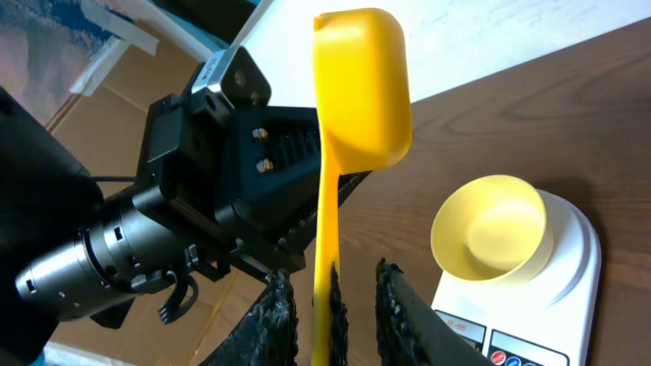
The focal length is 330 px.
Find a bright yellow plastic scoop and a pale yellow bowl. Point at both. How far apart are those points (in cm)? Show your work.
Bright yellow plastic scoop: pixel (360, 60), depth ≈ 10.0 cm
Pale yellow bowl: pixel (491, 232), depth ≈ 36.4 cm
Offset in the image plane ≈ 19.9 cm
Depth offset = 36.4 - 10.0 = 26.4 cm
Total distance = sqrt(offset in the image plane^2 + depth offset^2) = sqrt(19.9^2 + 26.4^2) = 33.1 cm
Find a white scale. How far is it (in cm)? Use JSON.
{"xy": [525, 323], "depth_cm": 30.7}
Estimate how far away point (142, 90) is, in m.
0.89
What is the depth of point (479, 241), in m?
0.37
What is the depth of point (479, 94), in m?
0.57
